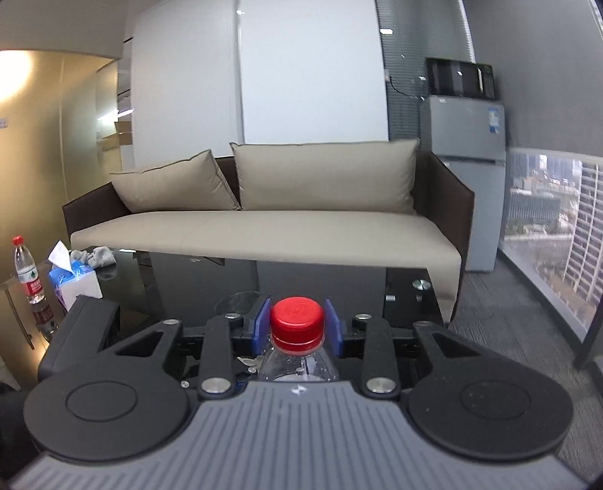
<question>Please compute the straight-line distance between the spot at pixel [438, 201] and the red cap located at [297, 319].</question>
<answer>1.218 m</answer>
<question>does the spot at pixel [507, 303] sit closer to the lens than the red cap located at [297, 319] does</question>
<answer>no</answer>
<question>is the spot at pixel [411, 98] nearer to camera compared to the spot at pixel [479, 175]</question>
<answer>no</answer>
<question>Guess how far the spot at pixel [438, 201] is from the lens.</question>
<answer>1.146 m</answer>
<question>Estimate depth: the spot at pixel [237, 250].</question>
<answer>0.971 m</answer>
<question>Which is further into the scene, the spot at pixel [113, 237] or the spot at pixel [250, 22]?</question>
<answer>the spot at pixel [250, 22]</answer>
